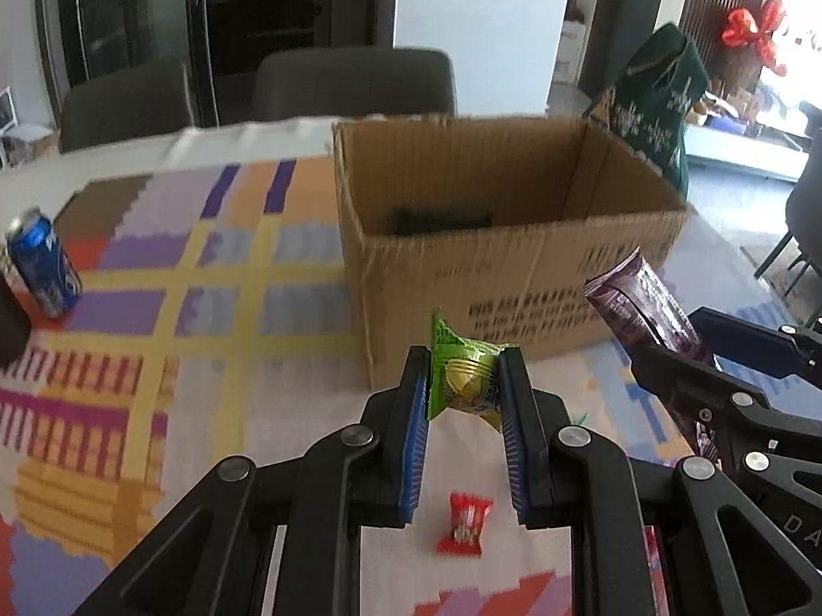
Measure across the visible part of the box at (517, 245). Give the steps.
Real size ≈ 19.6 cm
Edge pixels: (499, 119), (533, 356)
Apparent size = √((533 - 499)² + (356 - 119)²) = 239 px
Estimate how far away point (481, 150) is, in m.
0.341
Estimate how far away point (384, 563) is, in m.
0.197
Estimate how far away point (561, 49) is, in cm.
318.7
